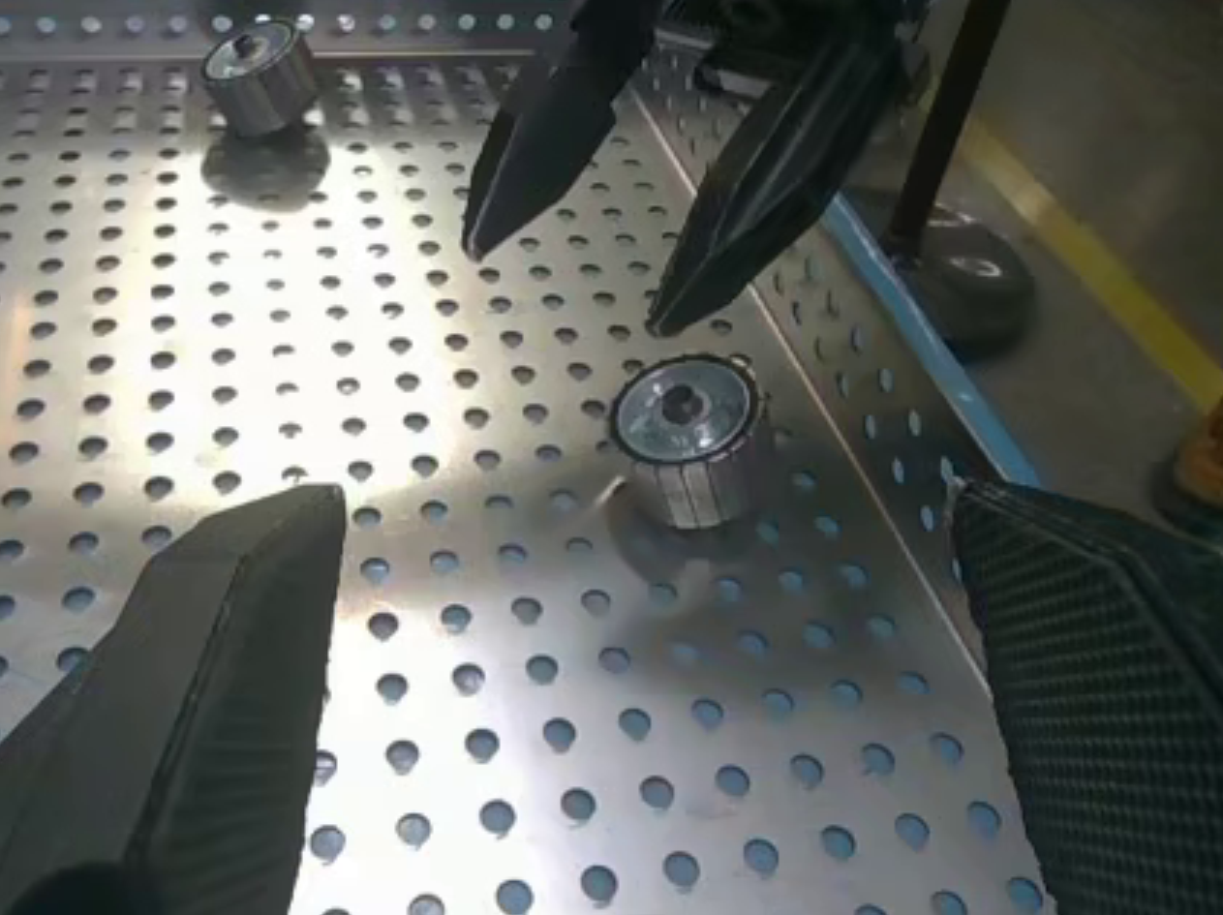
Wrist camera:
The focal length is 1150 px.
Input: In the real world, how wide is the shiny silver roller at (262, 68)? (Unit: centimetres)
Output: That'd be about 3.3 cm.
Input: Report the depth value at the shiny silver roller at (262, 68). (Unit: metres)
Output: It's roughly 0.355 m from the lens.
